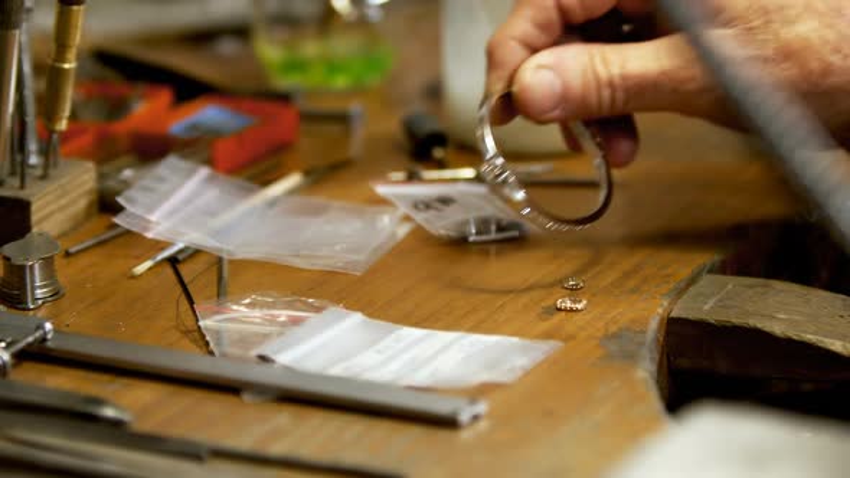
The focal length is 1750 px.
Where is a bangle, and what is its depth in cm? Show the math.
Location: (517, 189)
Endpoints: (479, 144), (604, 212)
Size in pixels = √((604 - 479)² + (212 - 144)²) = 142 px
Actual size ≈ 6.0 cm
Depth = focal length × actual size / size in pixels = 1750 × 6.0 / 142 = 73.9 cm
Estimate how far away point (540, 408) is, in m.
0.610
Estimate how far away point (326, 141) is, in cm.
93.3
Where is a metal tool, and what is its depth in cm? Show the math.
Location: (474, 174)
Endpoints: (386, 174), (598, 182)
Size in pixels = √((598 - 386)² + (182 - 174)²) = 212 px
Actual size ≈ 10.3 cm
Depth = focal length × actual size / size in pixels = 1750 × 10.3 / 212 = 85.0 cm
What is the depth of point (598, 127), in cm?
80.8
